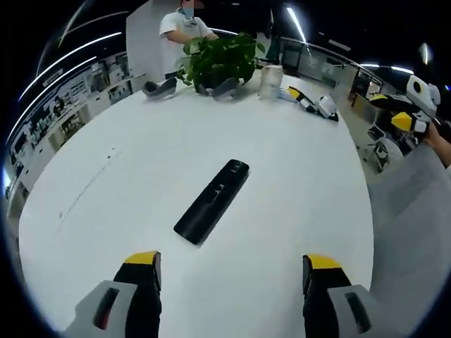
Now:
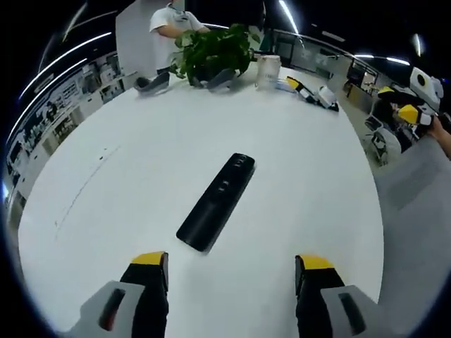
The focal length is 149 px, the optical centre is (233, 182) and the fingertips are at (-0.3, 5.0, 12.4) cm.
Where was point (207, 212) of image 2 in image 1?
[203, 210]
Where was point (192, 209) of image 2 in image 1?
[189, 207]
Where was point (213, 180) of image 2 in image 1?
[210, 183]
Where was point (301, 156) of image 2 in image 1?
[295, 163]
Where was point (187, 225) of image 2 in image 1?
[183, 221]
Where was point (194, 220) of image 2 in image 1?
[191, 217]
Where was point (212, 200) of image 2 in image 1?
[208, 200]
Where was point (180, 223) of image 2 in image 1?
[178, 219]
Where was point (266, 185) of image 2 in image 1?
[259, 189]
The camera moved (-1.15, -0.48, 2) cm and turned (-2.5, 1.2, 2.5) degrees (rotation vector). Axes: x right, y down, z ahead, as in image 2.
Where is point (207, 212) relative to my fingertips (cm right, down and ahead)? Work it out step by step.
In image 1: (203, 210)
Lens distortion: small
With the camera's turn undone = (203, 210) rotated by (2.5, -1.2, -2.5) degrees = (201, 205)
Parallax in y = 205 - 212 = -7 px, too small to triangulate
Depth by eye ~ 16.7 cm
Right of the camera = (x - centre x) * depth / focal length = (207 - 233) * 16.7 / 149 = -2.9 cm
Down from the camera = (y - centre y) * depth / focal length = (212 - 182) * 16.7 / 149 = 3.4 cm
Offset = (right, down, depth) - fingertips = (-2.9, 3.4, 16.7) - (-0.3, 5.0, 12.4) = (-2.6, -1.6, 4.3) cm
Is that point where the fingertips would close? no
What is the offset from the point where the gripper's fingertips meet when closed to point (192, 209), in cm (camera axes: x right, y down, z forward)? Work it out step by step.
In image 1: (189, 207)
Lens distortion: small
With the camera's turn undone = (189, 207) rotated by (2.5, -1.2, -2.5) degrees = (187, 202)
Parallax in y = 202 - 209 = -7 px, too small to triangulate
Depth by eye ~ 18.1 cm
Right of the camera ~ -5.3 cm
Down from the camera ~ 3.4 cm
Offset = (right, down, depth) - fingertips = (-5.3, 3.4, 18.1) - (-0.3, 5.0, 12.4) = (-5.0, -1.6, 5.7) cm
Is that point where the fingertips would close? no
